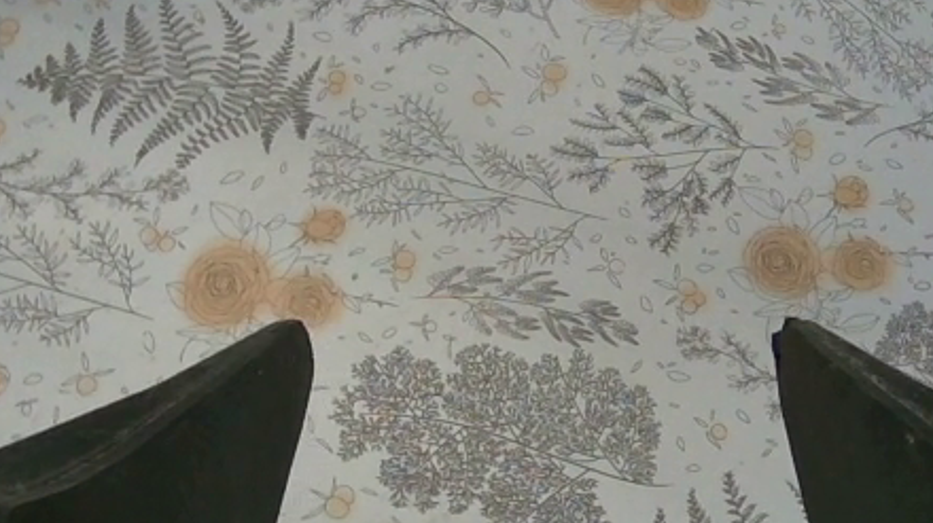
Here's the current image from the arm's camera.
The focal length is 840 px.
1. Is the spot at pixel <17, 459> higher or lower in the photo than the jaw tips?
lower
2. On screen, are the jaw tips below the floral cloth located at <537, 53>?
yes
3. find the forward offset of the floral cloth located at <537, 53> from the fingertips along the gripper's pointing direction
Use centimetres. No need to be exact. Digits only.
29
